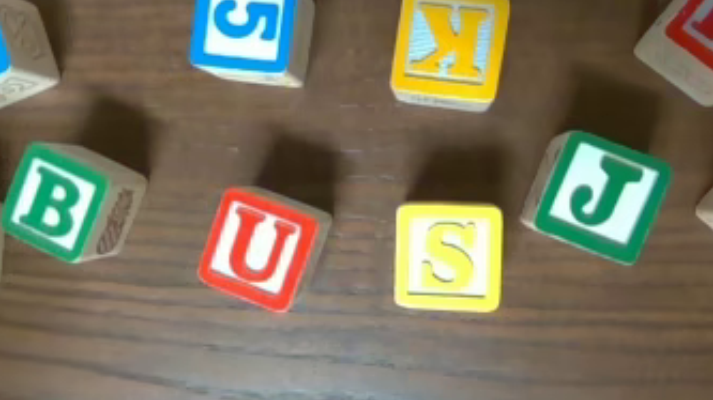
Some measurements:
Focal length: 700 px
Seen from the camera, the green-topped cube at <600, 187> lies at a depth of 191 mm.
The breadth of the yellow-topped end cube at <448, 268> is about 29 mm.
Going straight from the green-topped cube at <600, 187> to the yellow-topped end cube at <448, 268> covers 47 mm.
